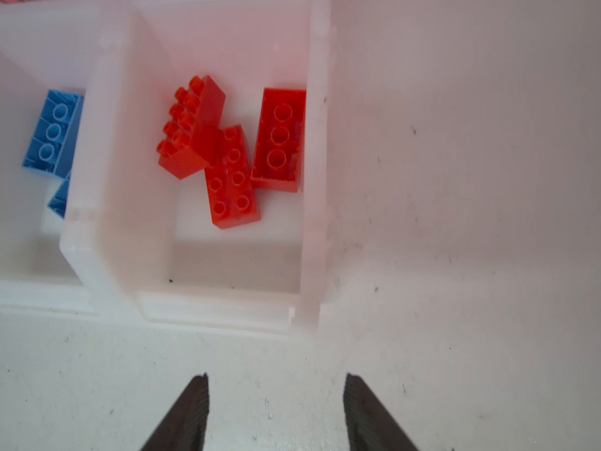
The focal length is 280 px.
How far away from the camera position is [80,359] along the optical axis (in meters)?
0.193

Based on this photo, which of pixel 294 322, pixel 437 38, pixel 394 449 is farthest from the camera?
pixel 437 38

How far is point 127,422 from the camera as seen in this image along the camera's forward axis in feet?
0.603

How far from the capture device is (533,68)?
0.724 feet

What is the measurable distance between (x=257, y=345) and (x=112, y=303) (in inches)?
3.76

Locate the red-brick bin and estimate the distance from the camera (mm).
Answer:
(314, 167), 130 mm

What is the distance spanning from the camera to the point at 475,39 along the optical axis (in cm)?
22.8

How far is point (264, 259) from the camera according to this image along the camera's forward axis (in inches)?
7.84

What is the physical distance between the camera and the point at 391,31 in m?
0.232

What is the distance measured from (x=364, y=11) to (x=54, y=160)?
0.894ft

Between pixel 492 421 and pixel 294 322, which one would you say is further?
pixel 492 421

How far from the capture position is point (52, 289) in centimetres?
15.8

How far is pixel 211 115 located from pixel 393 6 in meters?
0.171

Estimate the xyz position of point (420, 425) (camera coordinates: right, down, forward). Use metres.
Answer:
(0.073, 0.117, 0.179)

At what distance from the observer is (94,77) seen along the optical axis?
0.476 ft

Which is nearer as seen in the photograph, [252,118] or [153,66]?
[153,66]

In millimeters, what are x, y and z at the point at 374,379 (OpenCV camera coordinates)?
(47, 94, 184)
